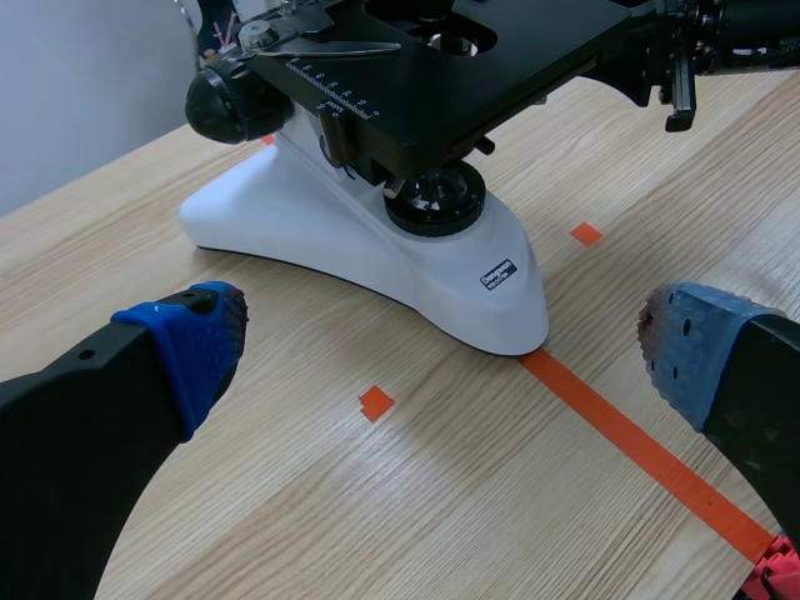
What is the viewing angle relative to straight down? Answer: 36°
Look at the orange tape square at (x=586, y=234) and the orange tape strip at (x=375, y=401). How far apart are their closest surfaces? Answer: 19.6 centimetres
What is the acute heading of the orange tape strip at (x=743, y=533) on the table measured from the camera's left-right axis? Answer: 49°
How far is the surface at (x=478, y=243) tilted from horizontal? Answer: 30°
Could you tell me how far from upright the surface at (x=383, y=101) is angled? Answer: 87°
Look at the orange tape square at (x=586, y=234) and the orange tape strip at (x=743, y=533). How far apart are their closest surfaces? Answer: 10.6 centimetres
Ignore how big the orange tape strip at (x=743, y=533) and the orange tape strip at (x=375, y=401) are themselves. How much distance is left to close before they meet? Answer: 8.9 centimetres
